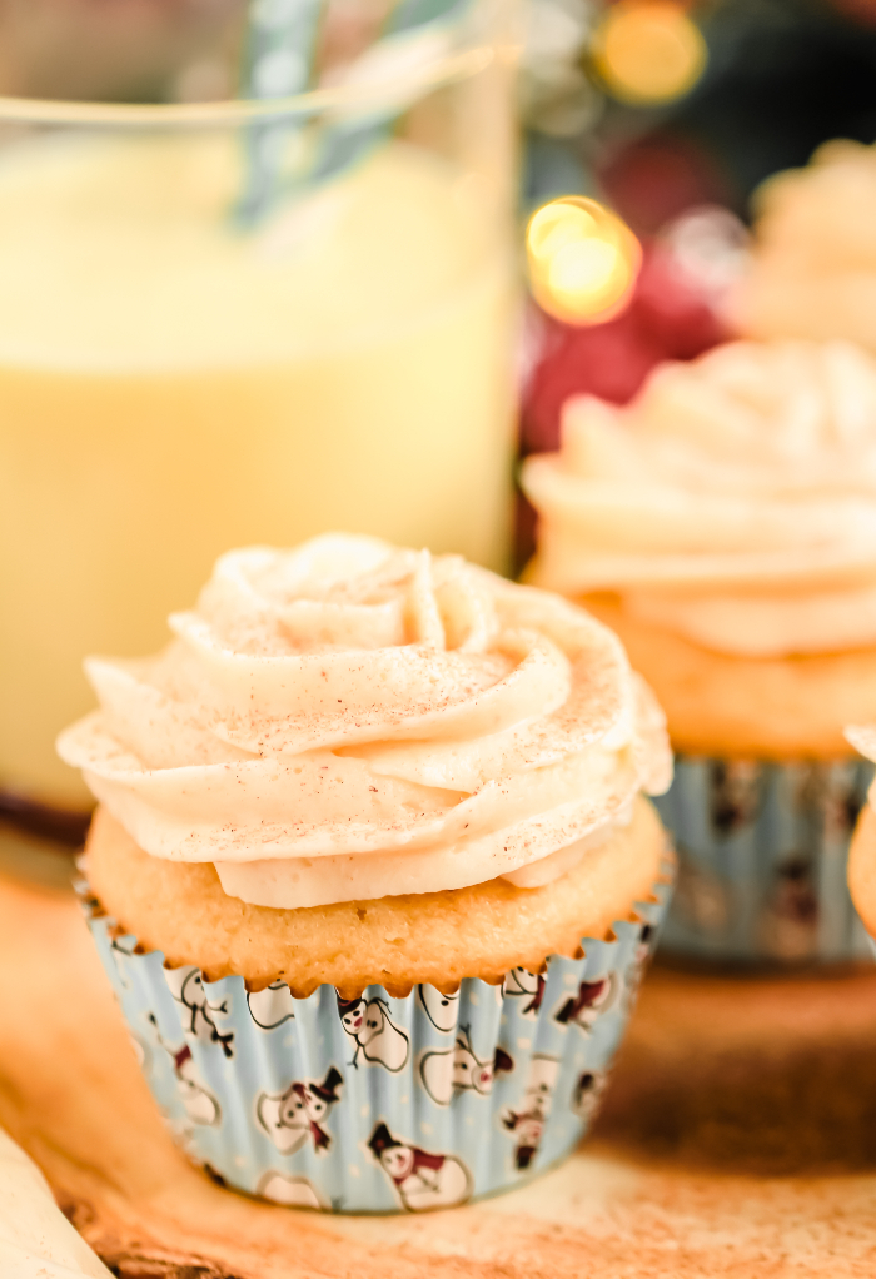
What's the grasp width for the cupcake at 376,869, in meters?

I'd put it at 0.066 meters.

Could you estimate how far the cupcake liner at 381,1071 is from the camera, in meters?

I'd say 0.233 meters.

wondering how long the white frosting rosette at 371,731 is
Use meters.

Somewhere around 0.068 meters.

